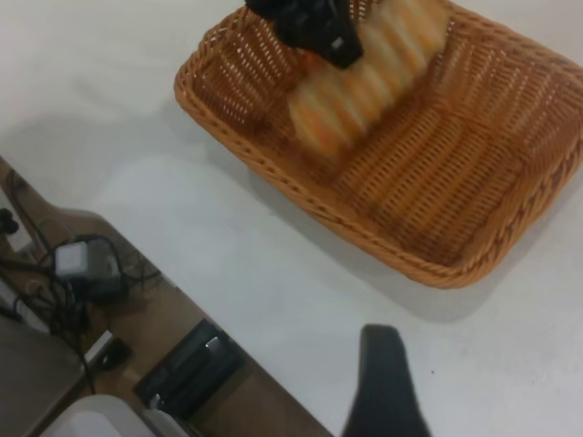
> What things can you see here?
A brown woven basket, a striped orange and cream item, dark gripper parts, a white table, and some cables and devices on the floor.
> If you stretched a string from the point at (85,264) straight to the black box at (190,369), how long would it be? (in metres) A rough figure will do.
0.35 m
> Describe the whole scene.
A brown woven basket sits on a white tabletop, with a dark gripper reaching in at a striped orange and cream item. Another dark, blurry gripper part shows at the bottom of the view. Past the table's edge, tangled cables, a black box-like object and other equipment are on a brown floor.
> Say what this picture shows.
A dark gripper is at a striped orange and cream item in a brown woven basket on a white table.
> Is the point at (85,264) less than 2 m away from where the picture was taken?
yes
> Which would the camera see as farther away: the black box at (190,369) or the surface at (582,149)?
the black box at (190,369)
